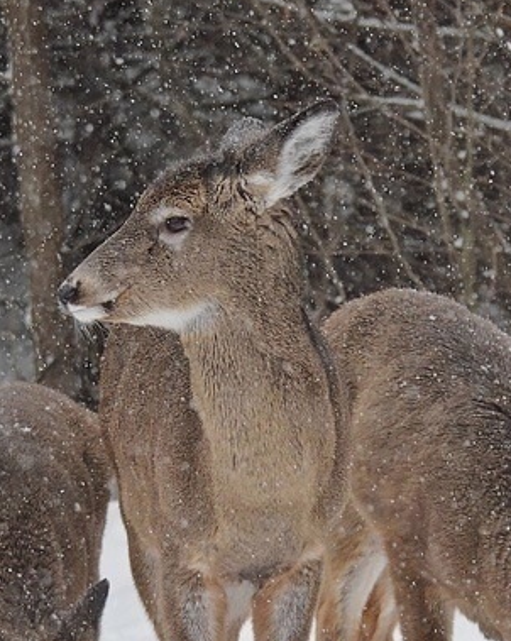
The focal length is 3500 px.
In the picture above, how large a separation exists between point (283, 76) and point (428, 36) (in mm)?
4494

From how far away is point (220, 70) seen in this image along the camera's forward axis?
109 ft

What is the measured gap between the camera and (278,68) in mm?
30561

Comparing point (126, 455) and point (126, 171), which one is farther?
point (126, 171)

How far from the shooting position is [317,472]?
1207cm

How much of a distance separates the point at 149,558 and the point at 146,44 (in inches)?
845

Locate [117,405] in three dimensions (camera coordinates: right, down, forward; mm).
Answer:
(-571, 350, 14506)

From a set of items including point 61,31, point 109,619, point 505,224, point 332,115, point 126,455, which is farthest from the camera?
point 61,31

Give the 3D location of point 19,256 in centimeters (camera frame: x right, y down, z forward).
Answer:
(-270, -74, 4009)

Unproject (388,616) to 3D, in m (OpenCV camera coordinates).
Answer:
(0.62, 1.38, 16.35)

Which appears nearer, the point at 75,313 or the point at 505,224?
the point at 75,313

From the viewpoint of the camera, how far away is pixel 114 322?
39.4ft

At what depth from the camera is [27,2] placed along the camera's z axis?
28809 millimetres

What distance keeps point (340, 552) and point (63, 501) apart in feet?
6.49

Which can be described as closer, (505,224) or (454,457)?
(454,457)

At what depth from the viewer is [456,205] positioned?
25172mm

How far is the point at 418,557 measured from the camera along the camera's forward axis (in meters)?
14.7

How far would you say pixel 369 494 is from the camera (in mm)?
15456

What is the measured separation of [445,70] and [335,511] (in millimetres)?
13024

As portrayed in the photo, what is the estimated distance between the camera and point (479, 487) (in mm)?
14065

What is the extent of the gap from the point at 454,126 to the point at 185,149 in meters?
7.40

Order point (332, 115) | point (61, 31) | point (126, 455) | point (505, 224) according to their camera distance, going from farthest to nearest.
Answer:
point (61, 31) > point (505, 224) > point (126, 455) > point (332, 115)

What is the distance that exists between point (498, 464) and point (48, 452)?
2.35m
